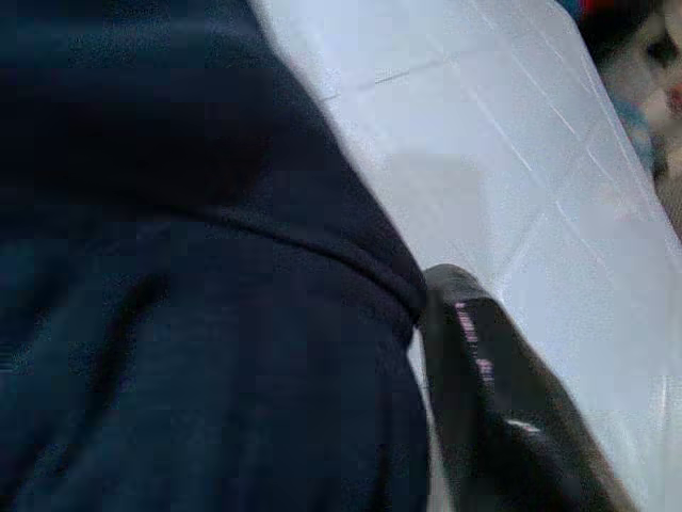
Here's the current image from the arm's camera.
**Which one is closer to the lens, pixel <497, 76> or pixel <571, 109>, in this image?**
That would be pixel <497, 76>.

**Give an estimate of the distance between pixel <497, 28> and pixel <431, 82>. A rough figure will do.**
The distance is about 6 inches.

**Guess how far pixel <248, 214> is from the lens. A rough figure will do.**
Somewhere near 4 inches.

